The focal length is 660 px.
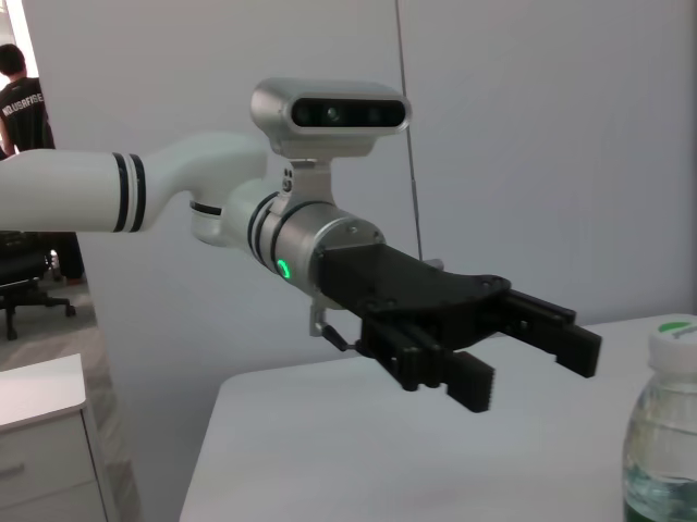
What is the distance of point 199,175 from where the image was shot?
45.4cm

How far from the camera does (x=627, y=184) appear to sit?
2.667 ft

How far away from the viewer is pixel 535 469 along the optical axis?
0.545 m

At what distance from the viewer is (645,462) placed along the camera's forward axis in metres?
0.345

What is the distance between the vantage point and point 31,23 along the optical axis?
0.714 metres

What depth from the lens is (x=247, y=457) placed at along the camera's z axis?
617mm

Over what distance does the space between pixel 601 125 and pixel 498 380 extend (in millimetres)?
332

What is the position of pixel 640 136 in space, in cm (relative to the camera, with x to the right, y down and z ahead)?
(34.2, -15.2, 79.9)

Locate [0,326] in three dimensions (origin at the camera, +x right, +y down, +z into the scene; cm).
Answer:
(-179.7, 32.5, 337.0)

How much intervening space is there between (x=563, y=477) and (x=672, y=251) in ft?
1.414

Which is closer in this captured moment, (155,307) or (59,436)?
(155,307)

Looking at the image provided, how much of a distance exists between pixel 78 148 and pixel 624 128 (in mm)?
635

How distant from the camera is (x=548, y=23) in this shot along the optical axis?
0.755 meters

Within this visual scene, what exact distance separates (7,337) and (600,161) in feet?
10.340

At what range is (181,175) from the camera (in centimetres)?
44.7

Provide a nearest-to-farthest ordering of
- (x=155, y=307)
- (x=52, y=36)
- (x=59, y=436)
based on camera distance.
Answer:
(x=52, y=36), (x=155, y=307), (x=59, y=436)

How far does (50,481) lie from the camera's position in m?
1.483

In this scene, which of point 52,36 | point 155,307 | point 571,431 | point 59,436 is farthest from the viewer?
point 59,436

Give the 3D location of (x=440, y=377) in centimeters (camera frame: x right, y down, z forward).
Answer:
(3.6, 4.9, 28.2)

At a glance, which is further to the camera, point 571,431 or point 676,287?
point 676,287

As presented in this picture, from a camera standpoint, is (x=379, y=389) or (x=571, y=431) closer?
(x=571, y=431)

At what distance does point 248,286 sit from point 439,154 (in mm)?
280

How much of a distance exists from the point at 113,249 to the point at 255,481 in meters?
0.352
